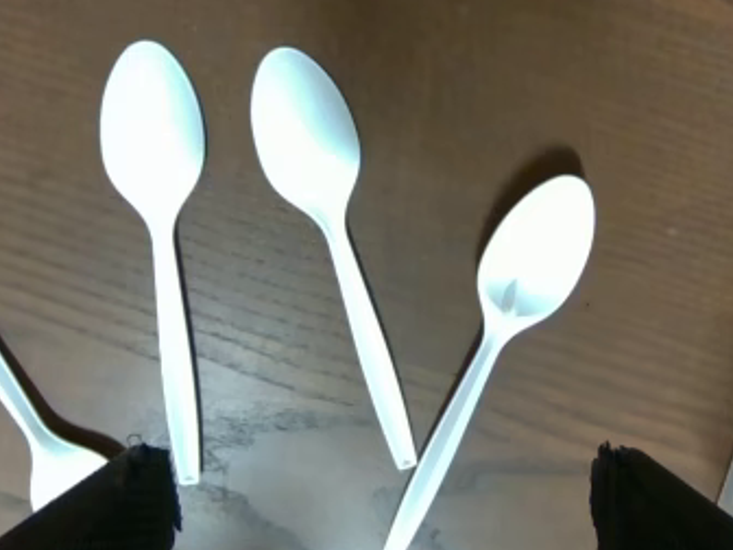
Of the point at x=284, y=103 and the point at x=123, y=531, which has the smaller depth? Return JSON.
Answer:
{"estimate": "point at x=123, y=531"}
camera to the point at x=44, y=182 distance pls
In mm, please. Return JSON.
Answer:
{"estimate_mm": 262}
From the point at x=284, y=103, how far is the point at x=725, y=437 (mm)? Return JSON.
Answer:
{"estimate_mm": 224}
How far back from the lens is the point at x=577, y=199 (mm)? Return JSON.
Answer:
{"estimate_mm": 257}
From this vantage point, how far off is the point at x=116, y=175 (mm)? Return JSON.
Answer:
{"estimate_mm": 260}
I want to know how far the point at x=317, y=317 is from the camera. In mm, please. Return JSON.
Answer:
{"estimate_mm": 276}
From the camera, how far is the point at x=725, y=437 (mm)? Return JSON.
Answer:
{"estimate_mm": 295}
